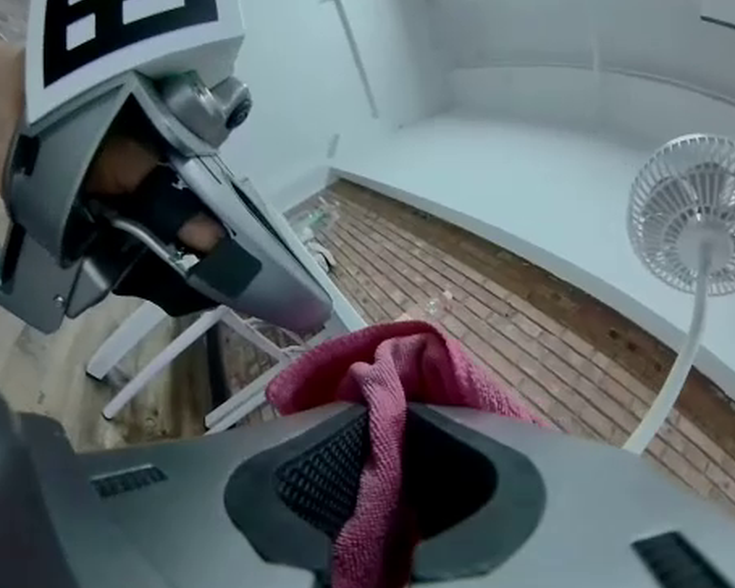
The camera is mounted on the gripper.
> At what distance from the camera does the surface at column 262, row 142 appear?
The depth is 1805 millimetres.
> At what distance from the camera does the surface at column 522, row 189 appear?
The depth is 1011 millimetres.
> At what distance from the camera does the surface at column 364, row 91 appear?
The depth is 1898 millimetres.
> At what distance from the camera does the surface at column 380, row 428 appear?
The depth is 92 millimetres.
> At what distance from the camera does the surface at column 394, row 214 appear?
The depth is 1465 millimetres.
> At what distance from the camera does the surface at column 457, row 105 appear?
The depth is 2249 millimetres.
